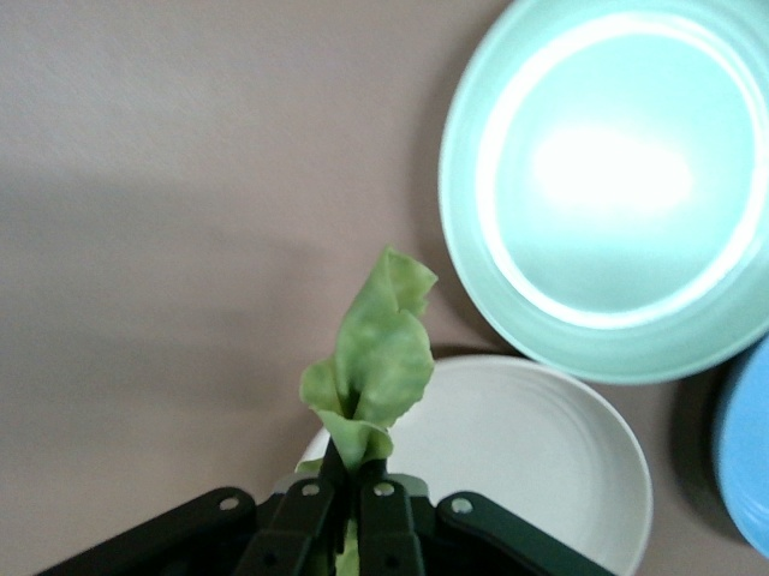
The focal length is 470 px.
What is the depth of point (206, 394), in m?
0.247
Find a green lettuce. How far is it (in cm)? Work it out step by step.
Location: (377, 354)
Edge pixels: (331, 438), (435, 276)
Size in pixels = √((435 - 331)² + (438 - 276)²) = 193 px
True size ≈ 5.9 cm
Distance = focal length × true size / size in pixels = 470 × 5.9 / 193 = 14.4 cm
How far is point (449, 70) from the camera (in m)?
0.219
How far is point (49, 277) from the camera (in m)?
0.228
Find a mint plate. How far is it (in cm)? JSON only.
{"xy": [613, 180], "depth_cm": 22.8}
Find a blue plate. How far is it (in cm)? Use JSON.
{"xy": [752, 468], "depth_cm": 26.1}
